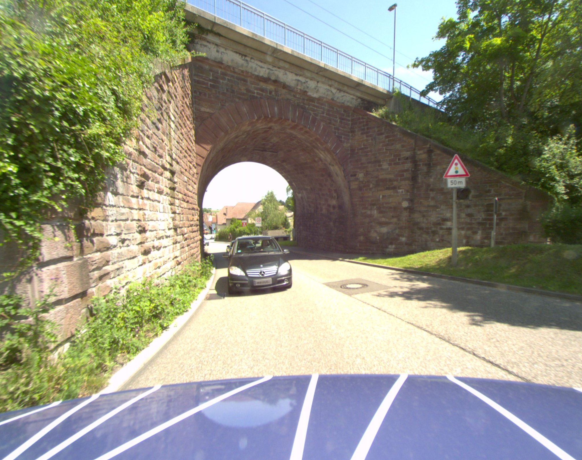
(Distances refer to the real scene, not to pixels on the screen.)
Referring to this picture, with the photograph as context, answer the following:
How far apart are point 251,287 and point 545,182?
39.6 feet

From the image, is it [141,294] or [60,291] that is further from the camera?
[141,294]

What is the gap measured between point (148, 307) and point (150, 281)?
0.91 metres

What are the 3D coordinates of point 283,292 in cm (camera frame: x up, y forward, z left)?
(-170, 713, 15)

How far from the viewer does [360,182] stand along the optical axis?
47.1ft

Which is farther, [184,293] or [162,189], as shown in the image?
[162,189]

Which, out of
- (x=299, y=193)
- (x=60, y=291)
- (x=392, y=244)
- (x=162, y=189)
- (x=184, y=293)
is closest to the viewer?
(x=60, y=291)

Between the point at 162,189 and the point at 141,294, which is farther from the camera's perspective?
the point at 162,189

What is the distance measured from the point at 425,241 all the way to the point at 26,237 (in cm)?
1338

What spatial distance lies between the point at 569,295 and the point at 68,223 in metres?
8.47

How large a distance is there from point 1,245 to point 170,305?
3367mm

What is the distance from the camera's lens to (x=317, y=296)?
281 inches

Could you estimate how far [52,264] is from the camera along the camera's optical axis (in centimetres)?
282

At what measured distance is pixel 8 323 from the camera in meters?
2.40

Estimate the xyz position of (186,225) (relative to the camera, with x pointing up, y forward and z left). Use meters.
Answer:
(0.13, 8.96, 3.35)

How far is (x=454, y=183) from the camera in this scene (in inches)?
315

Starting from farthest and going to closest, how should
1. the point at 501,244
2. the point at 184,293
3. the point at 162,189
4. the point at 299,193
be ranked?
the point at 299,193 → the point at 501,244 → the point at 162,189 → the point at 184,293

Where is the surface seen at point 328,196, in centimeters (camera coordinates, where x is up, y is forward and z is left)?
(219, 1741, -259)

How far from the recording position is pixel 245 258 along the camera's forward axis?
7.64 m

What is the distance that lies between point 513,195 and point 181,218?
12739 millimetres

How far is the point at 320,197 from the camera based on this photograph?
18.7 m

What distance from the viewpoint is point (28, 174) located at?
2.31m

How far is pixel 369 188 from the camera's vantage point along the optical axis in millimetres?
14089
